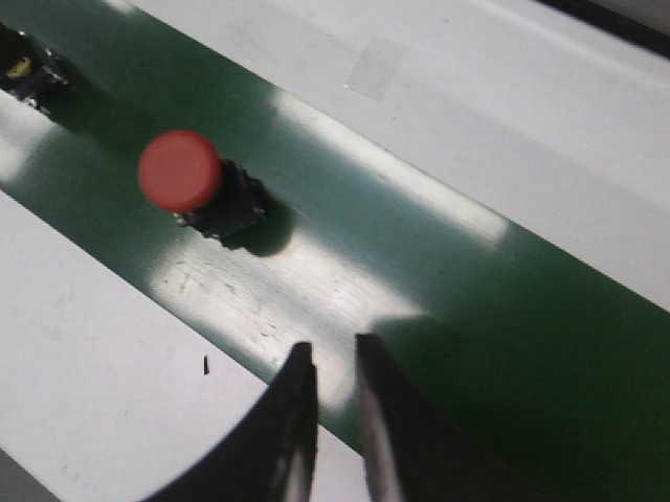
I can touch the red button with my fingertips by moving 6.7 centimetres left, 2.4 centimetres up and 11.5 centimetres forward.
